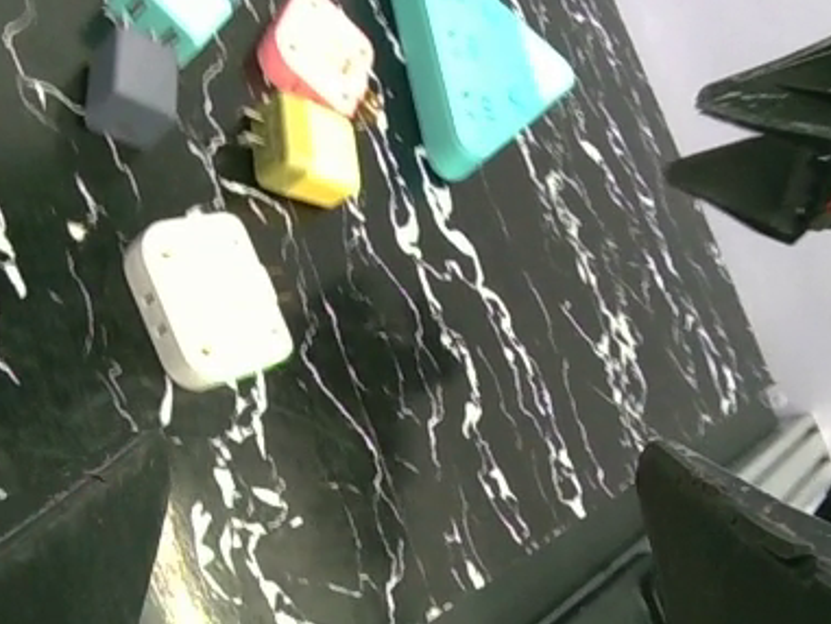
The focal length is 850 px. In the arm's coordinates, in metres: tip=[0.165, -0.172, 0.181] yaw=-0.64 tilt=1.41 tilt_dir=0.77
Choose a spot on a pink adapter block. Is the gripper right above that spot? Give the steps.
Pink adapter block: pixel (312, 53)
Where the gripper would land: (11, 594)
Error right in the image: about 0.081 m
Error up in the image: about 0.278 m
Image right, in the arm's axes = (cos(yaw), sin(yaw)) = (cos(-0.64), sin(-0.64)) = (0.802, -0.597)
Image up, in the arm's axes = (-sin(yaw), cos(yaw)) = (0.597, 0.802)
Move = error right * image right + error up * image up = 0.081 * (0.802, -0.597) + 0.278 * (0.597, 0.802) = (0.231, 0.175) m
Goal = tip + move = (0.165, -0.172) + (0.231, 0.175) = (0.396, 0.003) m
Distance to move = sqrt(0.231^2 + 0.175^2) = 0.290 m
Lined up (within 0.02 m)? 0.290 >= 0.02, so no
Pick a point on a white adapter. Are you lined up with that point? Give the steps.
White adapter: pixel (197, 276)
Where the gripper would land: (11, 594)
Error right in the image: about 0.037 m
Error up in the image: about 0.125 m
Image right, in the arm's axes = (cos(yaw), sin(yaw)) = (cos(-0.64), sin(-0.64)) = (0.802, -0.597)
Image up, in the arm's axes = (-sin(yaw), cos(yaw)) = (0.597, 0.802)
Move = error right * image right + error up * image up = 0.037 * (0.802, -0.597) + 0.125 * (0.597, 0.802) = (0.104, 0.078) m
Goal = tip + move = (0.165, -0.172) + (0.104, 0.078) = (0.269, -0.094) m
Distance to move = sqrt(0.104^2 + 0.078^2) = 0.130 m
Lined up (within 0.02 m)? 0.130 >= 0.02, so no
